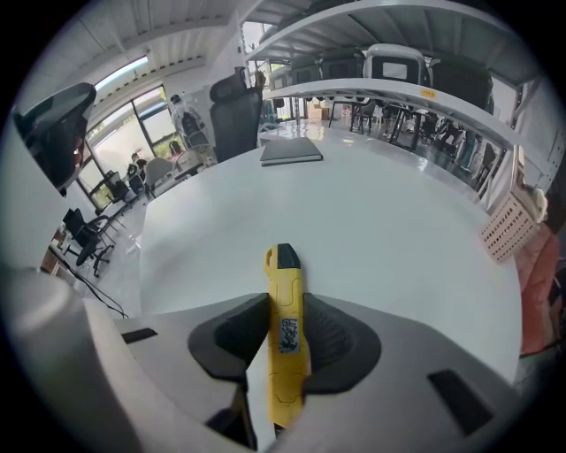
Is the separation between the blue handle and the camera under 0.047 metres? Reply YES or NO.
Not in the image
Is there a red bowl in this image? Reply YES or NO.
NO
the depth at point (291,147), in m?
0.388 metres
Please report the distance between the lens and point (305,154). I need it in m.
0.334 metres
Locate the utility knife and estimate the distance from the camera (m).
(285,336), 0.092 metres
